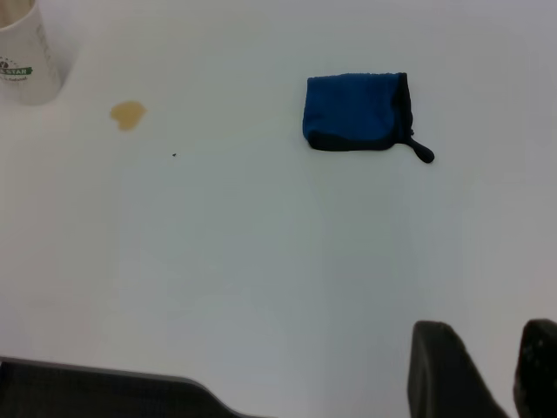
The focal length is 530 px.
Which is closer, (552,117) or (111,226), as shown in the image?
(111,226)

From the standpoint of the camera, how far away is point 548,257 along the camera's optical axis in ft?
1.720

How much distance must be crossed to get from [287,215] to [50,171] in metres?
0.269

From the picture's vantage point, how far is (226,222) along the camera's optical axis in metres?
0.552

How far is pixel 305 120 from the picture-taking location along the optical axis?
612 millimetres

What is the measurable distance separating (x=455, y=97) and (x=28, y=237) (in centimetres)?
50.7

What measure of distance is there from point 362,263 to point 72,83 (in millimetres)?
424

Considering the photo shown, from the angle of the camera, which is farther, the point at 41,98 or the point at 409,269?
the point at 41,98

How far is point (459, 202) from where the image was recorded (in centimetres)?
56.1

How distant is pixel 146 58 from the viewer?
2.258ft

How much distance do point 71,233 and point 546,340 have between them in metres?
0.508

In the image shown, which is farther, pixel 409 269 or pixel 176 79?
pixel 176 79

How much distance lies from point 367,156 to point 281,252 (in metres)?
0.157

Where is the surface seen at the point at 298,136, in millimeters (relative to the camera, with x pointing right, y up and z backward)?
(29, 90, -614)

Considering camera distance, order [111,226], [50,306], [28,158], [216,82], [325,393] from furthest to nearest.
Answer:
[216,82]
[28,158]
[111,226]
[50,306]
[325,393]

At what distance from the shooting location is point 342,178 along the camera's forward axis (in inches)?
22.86

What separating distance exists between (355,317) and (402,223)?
0.117m

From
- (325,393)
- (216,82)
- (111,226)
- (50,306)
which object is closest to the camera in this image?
(325,393)

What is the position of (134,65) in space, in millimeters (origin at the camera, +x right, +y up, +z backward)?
(-178, 189, -681)

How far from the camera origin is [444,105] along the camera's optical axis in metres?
0.636

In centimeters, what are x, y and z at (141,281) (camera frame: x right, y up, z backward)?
(-12.9, -6.7, -51.7)

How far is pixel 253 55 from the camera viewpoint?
2.261ft

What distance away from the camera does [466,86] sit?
652 millimetres
